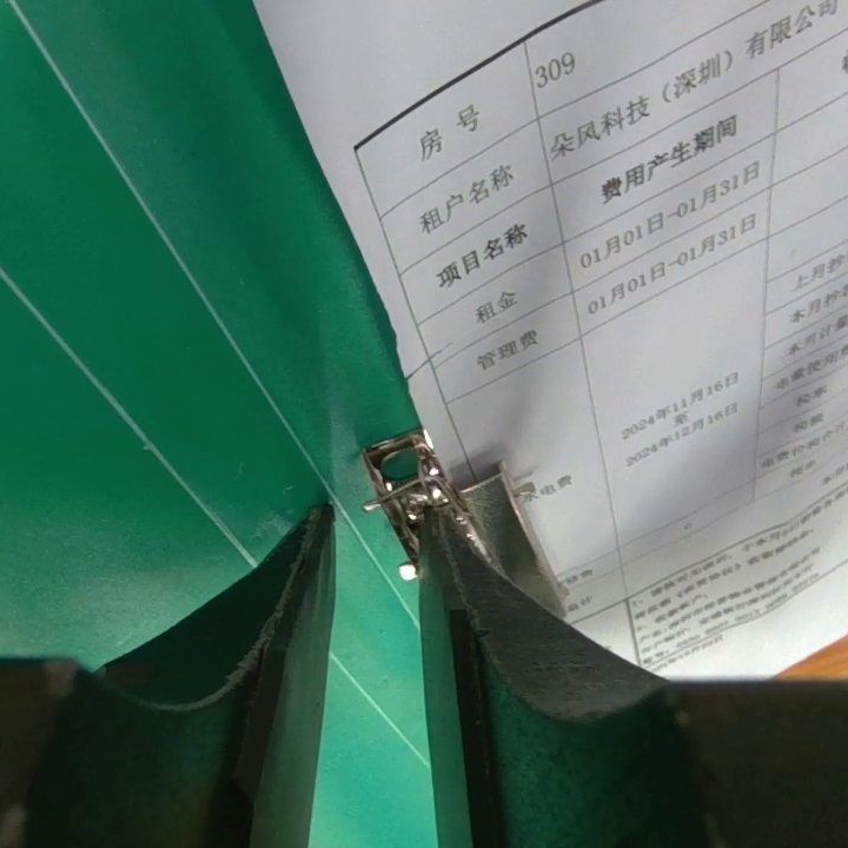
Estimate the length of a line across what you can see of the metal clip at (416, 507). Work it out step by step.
Real size ≈ 1.5 cm
Edge pixels: (390, 521), (456, 488)
Size in pixels = √((456 - 390)² + (521 - 488)²) = 74 px
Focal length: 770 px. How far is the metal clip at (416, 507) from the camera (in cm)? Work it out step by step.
Depth = focal length × real size / size in pixels = 770 × 1.5 / 74 = 15.6 cm
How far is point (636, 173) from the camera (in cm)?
12.1
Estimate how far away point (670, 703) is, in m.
0.037
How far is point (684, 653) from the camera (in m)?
0.239
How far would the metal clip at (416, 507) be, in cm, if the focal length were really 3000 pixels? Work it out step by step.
Depth = focal length × real size / size in pixels = 3000 × 1.5 / 74 = 60.8 cm
